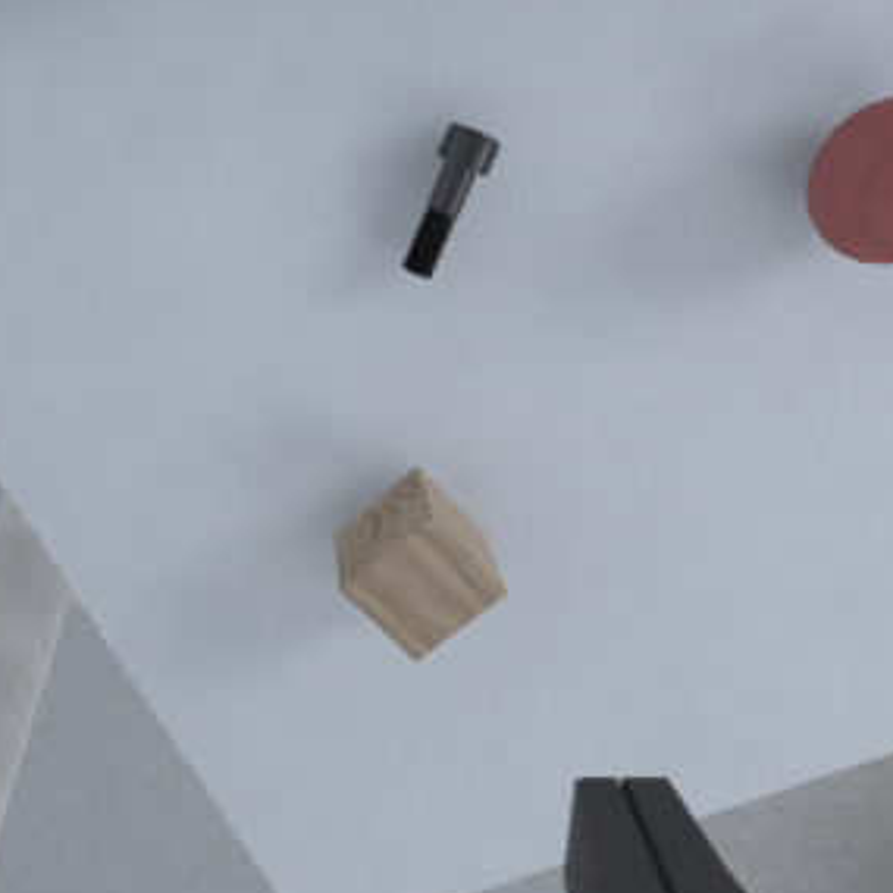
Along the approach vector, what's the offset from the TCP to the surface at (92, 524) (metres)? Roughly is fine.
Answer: 0.23 metres
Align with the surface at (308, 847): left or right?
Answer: Left
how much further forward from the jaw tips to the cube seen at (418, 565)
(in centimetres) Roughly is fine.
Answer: 19 centimetres
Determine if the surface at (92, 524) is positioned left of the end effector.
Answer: Yes
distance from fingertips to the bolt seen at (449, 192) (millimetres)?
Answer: 218 millimetres
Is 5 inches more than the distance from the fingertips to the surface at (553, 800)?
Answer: No
